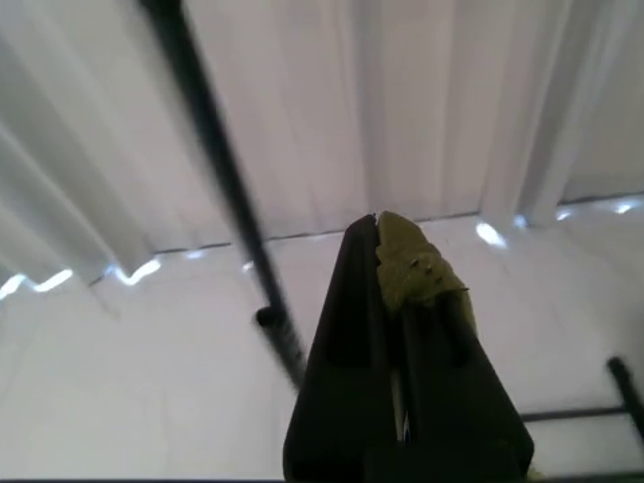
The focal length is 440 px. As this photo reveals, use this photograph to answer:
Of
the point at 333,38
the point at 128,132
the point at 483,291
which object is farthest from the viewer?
the point at 483,291

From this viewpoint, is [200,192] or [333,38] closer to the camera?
[333,38]

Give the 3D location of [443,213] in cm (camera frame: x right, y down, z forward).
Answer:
(40.3, -9.1, 141.7)

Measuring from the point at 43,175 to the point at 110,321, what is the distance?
0.49 meters

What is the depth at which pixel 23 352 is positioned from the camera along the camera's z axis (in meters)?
1.35

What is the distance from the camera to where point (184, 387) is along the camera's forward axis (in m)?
1.21

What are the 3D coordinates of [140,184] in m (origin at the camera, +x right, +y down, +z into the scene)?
(-0.512, -0.162, 1.258)

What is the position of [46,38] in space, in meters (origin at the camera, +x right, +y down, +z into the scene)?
(-0.560, -0.415, 0.908)

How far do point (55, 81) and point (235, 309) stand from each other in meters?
0.74

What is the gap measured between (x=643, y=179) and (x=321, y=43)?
1.11 metres

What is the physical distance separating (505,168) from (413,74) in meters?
0.39

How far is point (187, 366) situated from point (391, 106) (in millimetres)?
907

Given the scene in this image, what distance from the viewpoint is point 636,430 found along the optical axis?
3.206 feet

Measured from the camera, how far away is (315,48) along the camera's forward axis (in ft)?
3.13

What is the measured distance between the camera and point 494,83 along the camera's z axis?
3.429ft

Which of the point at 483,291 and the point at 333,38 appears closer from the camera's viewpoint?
the point at 333,38

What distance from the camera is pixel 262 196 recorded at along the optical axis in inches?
52.29

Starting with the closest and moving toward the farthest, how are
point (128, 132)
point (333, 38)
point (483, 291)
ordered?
1. point (333, 38)
2. point (128, 132)
3. point (483, 291)

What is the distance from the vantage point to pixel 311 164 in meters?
1.22

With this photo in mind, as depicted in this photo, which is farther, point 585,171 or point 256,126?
point 585,171

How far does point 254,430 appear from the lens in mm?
1118

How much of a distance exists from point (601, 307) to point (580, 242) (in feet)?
0.77

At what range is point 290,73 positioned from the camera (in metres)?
1.00
